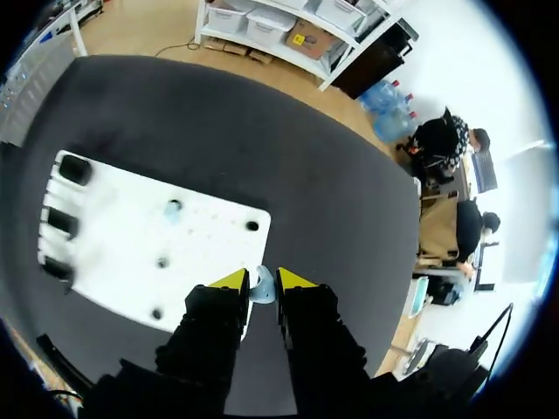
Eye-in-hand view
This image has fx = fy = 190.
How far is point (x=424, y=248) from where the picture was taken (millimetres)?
Looks like 1146 mm.
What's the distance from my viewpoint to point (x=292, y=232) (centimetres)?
Close to 21.5 cm.
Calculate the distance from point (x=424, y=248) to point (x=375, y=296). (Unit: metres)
Roughly 1.496 m.
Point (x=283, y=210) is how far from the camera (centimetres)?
Point (x=283, y=210) sits about 21.5 cm away.
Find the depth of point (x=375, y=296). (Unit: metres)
Maybe 0.252 m.
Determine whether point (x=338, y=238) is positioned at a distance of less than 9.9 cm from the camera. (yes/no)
no
